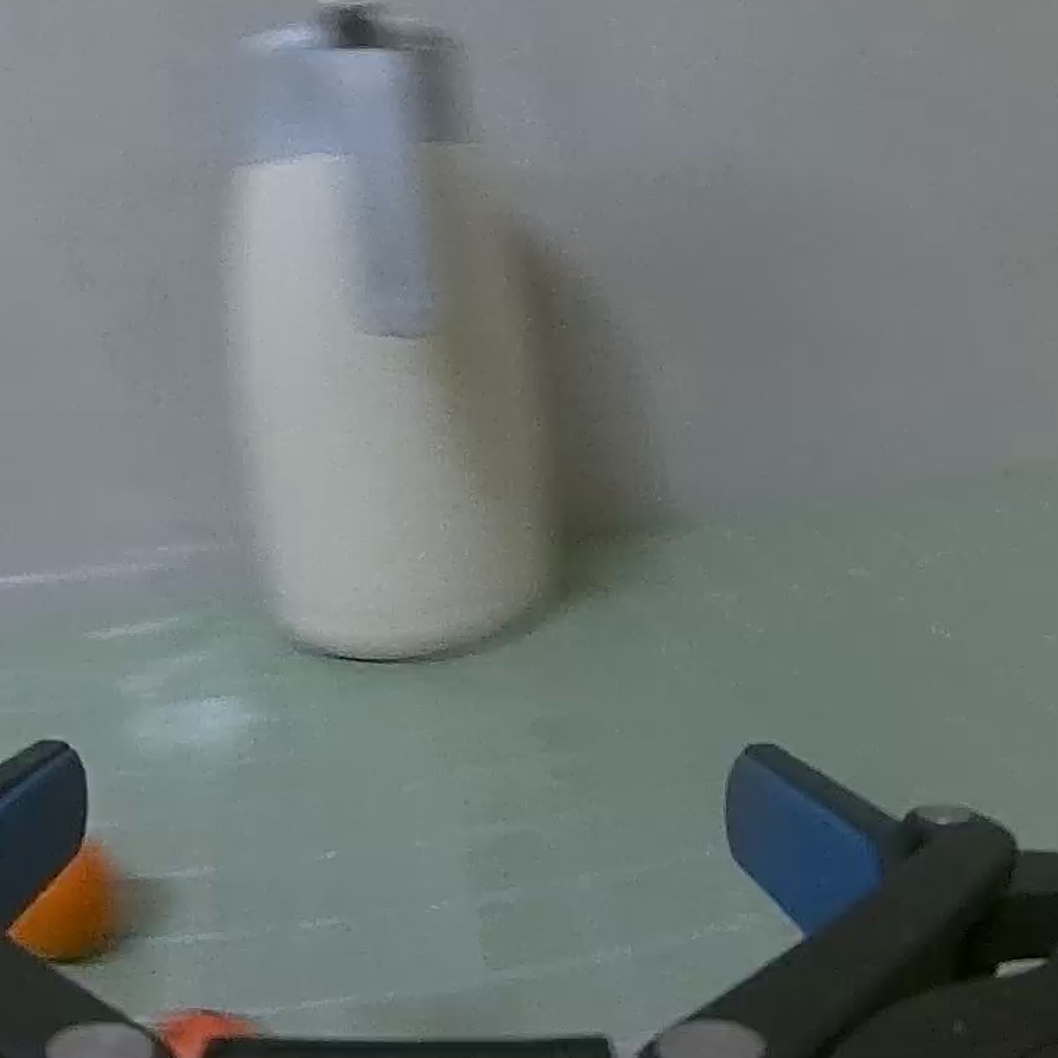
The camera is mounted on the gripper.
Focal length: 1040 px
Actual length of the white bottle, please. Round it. 0.26 m
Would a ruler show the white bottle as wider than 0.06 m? yes
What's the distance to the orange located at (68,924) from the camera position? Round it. 0.24 m
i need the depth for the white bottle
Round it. 0.34 m
